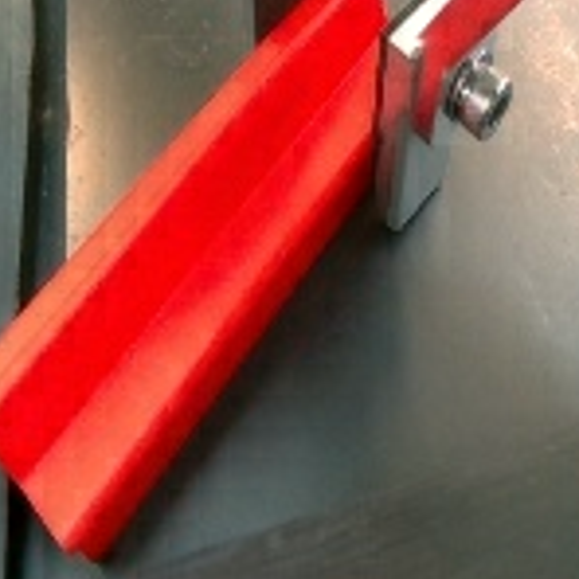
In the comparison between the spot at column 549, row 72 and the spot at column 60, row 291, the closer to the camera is the spot at column 60, row 291.
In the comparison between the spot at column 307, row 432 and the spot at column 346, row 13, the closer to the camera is the spot at column 307, row 432.
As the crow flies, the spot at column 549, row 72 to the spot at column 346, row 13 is 6 cm.
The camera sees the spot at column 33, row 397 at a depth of 11 cm.
